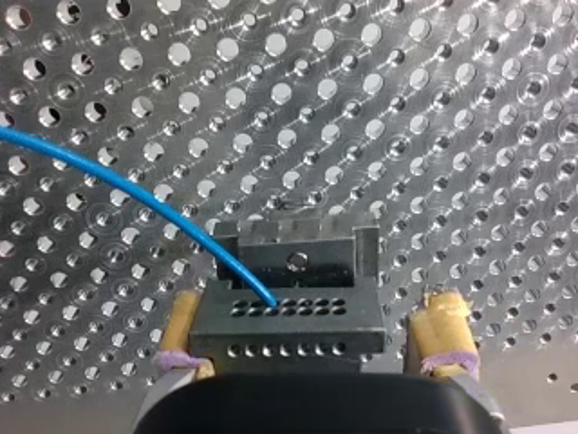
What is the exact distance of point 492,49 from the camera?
23.3 cm

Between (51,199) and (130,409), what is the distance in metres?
0.132

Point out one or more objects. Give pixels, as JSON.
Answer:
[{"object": "dark connector block", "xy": [289, 317]}, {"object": "blue cable", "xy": [109, 178]}]

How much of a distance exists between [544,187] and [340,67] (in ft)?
0.384

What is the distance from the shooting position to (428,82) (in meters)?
0.238

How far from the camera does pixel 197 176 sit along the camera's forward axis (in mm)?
254

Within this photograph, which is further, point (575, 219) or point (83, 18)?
point (575, 219)

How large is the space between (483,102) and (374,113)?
0.161ft

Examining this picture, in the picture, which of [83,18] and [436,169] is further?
[436,169]

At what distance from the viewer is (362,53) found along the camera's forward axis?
9.14 inches

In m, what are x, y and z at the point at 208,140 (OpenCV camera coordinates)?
(-0.036, -0.034, 0.247)

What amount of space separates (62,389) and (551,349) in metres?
0.277

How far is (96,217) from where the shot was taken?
0.263 meters

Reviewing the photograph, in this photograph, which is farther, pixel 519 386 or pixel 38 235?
pixel 519 386

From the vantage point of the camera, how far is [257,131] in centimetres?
24.6

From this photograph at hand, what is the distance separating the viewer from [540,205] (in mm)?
266

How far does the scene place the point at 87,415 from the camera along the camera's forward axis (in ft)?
1.033

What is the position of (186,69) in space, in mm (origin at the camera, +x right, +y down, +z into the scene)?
(-43, -62, 234)
